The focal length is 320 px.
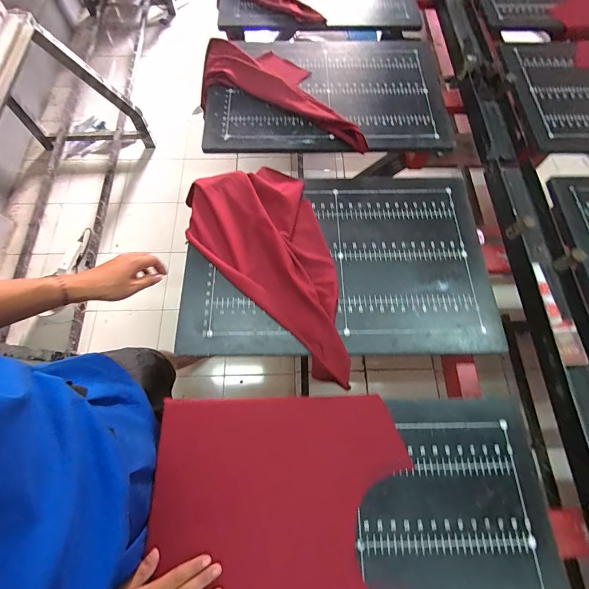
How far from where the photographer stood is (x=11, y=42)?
856 mm

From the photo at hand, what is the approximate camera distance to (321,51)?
918mm

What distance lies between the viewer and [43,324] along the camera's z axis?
1620mm

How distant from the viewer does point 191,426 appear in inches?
21.52

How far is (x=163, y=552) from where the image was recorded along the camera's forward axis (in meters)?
0.466

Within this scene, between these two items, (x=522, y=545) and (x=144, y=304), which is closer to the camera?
(x=522, y=545)

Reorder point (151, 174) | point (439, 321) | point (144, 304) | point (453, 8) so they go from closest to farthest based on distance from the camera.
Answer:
point (439, 321) < point (453, 8) < point (144, 304) < point (151, 174)

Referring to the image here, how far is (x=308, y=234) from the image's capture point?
65.0 cm

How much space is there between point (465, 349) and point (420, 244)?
223mm

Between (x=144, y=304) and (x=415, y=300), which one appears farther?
(x=144, y=304)

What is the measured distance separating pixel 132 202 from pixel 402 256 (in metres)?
1.713

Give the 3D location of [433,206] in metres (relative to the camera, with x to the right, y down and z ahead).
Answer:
(0.302, -0.193, 0.698)

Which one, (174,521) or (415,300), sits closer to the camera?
(174,521)

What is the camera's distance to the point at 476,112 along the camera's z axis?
82.4cm

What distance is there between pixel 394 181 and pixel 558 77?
626 millimetres

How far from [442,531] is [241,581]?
12.43 inches

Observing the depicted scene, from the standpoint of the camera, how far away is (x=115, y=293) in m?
0.520

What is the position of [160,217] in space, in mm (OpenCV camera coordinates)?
(-760, -438, 1822)

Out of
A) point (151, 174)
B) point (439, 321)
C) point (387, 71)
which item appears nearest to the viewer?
point (439, 321)

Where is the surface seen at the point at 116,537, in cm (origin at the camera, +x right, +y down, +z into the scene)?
(-19.6, 26.8, 35.4)

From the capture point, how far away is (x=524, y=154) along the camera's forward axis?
2.453ft

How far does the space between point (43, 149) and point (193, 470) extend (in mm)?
2494

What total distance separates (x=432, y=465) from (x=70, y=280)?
0.627m
